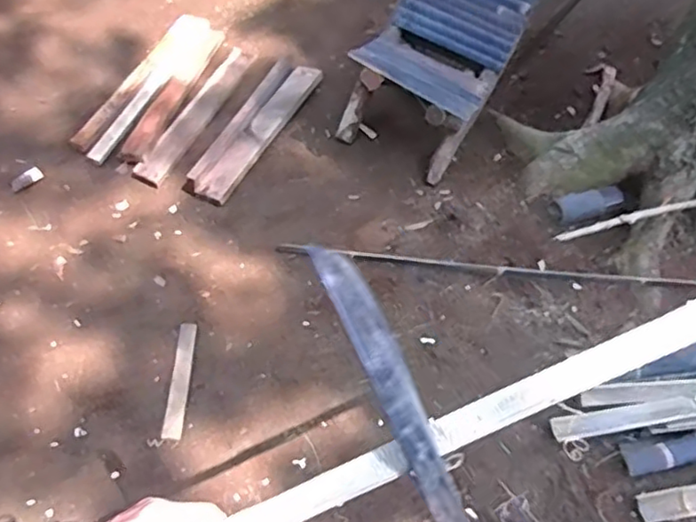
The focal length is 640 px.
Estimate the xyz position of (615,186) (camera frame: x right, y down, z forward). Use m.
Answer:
(0.877, -0.244, 2.161)

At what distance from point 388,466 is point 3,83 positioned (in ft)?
7.335

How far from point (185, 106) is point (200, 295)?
29.25 inches

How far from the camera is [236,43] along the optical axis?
2.407 metres

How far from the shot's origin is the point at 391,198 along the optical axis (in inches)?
83.12

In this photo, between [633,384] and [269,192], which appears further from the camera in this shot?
[269,192]

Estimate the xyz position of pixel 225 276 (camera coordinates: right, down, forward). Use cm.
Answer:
(-36.4, 4.6, 186.0)

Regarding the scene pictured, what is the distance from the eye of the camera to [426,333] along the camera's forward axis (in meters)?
1.809

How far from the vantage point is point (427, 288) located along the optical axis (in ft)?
6.215

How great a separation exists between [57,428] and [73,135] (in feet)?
3.378

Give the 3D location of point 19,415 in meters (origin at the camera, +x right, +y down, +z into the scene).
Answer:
(-0.830, 0.389, 1.552)

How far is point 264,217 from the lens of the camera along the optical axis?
2001 millimetres

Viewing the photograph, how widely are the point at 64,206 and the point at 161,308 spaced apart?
0.494 m

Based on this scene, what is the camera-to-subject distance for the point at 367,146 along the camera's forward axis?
2240mm

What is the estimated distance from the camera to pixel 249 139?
6.977 ft

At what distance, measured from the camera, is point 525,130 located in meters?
2.320

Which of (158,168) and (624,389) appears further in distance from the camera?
(158,168)

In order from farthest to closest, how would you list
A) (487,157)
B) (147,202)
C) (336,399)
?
(487,157) > (147,202) > (336,399)

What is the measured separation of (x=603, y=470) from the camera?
1.616 m

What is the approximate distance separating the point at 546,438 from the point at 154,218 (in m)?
1.288

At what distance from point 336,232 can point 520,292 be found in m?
0.581

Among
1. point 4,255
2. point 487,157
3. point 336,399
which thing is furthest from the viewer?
point 487,157

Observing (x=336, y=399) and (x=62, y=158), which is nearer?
(x=336, y=399)
